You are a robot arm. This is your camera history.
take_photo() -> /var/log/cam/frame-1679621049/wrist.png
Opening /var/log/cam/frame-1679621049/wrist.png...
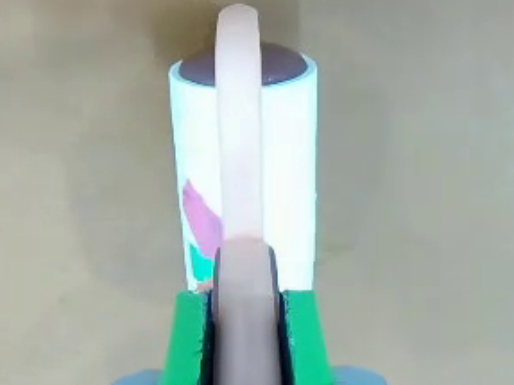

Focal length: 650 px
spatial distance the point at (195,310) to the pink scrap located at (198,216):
3.9 cm
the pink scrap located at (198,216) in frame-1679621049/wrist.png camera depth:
17.3 cm
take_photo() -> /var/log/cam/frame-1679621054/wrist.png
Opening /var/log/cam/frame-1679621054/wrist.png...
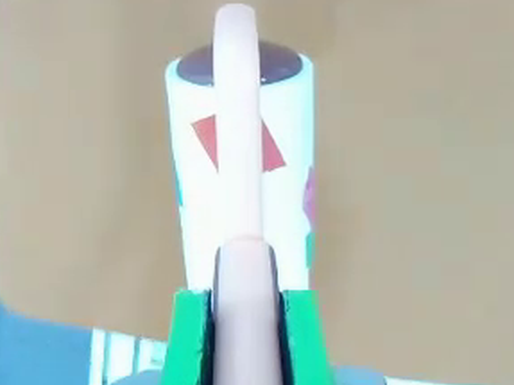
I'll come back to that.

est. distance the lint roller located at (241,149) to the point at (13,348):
146.6 cm
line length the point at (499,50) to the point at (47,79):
31.2 cm
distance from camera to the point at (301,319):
13.5 cm
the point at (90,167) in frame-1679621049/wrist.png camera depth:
22.8 cm
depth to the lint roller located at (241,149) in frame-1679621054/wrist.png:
15.2 cm
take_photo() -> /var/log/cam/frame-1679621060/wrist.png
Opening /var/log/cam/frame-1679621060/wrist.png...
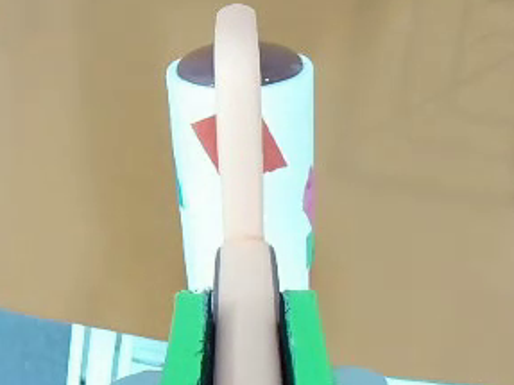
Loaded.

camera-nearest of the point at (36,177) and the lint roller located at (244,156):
the lint roller located at (244,156)
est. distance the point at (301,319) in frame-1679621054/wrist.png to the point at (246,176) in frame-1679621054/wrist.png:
3.7 cm
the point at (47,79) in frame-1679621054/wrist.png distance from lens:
43.9 cm
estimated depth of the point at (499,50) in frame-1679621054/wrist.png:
40.5 cm
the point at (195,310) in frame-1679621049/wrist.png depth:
14.0 cm
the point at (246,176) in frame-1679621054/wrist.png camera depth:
15.2 cm
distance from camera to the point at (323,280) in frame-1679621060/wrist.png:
46.0 cm
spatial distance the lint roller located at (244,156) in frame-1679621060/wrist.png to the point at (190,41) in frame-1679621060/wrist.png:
27.9 cm
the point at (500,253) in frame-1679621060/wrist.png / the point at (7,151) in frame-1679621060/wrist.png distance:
36.2 cm
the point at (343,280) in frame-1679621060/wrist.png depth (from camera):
46.0 cm
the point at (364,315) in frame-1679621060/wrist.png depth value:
46.8 cm
